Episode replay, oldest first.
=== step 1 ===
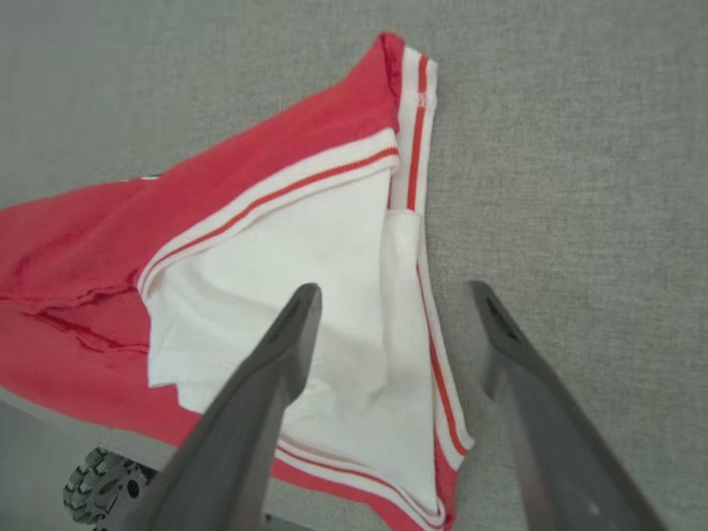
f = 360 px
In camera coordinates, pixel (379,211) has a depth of 0.15 m.
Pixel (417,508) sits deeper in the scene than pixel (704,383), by 0.03 m.
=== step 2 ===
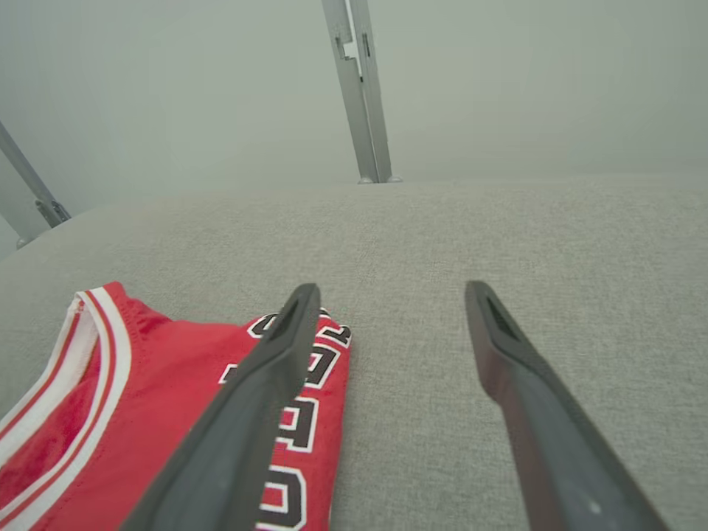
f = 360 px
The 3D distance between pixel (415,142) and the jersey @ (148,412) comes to 0.65 m.
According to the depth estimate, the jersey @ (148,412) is 0.21 m from the camera.
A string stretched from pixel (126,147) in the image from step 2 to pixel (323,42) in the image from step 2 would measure 0.61 m.
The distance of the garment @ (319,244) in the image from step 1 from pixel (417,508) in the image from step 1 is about 0.12 m.
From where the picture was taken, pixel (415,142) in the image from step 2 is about 0.72 m away.
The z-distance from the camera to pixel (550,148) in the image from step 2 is 0.65 m.
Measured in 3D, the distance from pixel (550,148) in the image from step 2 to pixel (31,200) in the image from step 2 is 1.45 m.
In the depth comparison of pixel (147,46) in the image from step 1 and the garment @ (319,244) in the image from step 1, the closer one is the garment @ (319,244) in the image from step 1.
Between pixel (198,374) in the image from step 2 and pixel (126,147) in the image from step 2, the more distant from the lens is pixel (126,147) in the image from step 2.
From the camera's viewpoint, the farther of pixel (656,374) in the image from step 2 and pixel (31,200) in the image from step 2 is pixel (31,200) in the image from step 2.
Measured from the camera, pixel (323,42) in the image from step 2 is 0.66 m away.
